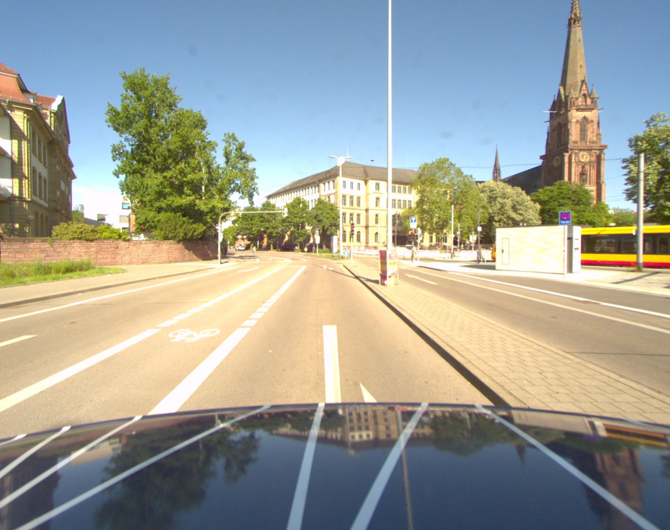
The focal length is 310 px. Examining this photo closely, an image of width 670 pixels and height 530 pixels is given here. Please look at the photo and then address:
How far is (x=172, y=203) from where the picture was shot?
3014cm

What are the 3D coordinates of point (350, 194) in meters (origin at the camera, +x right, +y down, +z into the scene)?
(3.68, -18.20, 77.45)

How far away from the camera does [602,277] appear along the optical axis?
17.6m

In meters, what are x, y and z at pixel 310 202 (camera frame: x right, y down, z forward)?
(-6.68, -16.49, 78.89)

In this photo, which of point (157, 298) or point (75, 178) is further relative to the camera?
point (75, 178)

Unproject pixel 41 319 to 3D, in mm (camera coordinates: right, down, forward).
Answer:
(-7611, 1404, 7630)

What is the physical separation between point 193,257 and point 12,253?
14.7m

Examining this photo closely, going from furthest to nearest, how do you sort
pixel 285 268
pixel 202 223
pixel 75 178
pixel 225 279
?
pixel 75 178, pixel 202 223, pixel 285 268, pixel 225 279

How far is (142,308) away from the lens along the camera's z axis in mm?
8881

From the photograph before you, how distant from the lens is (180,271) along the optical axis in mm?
20936

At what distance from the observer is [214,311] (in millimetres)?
8435

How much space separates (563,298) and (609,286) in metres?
4.57

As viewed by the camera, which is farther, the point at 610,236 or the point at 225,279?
the point at 610,236

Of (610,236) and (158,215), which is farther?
(158,215)

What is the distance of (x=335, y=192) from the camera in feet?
251

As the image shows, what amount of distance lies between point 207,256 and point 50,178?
2381 centimetres

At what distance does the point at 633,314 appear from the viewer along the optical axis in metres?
8.23

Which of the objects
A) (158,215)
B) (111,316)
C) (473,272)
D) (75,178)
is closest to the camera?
(111,316)

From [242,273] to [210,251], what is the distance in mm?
18675

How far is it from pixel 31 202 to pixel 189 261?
1609 cm

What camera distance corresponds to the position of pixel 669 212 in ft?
131

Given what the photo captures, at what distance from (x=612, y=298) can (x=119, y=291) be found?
18453mm

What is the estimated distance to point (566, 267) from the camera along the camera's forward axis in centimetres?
1780
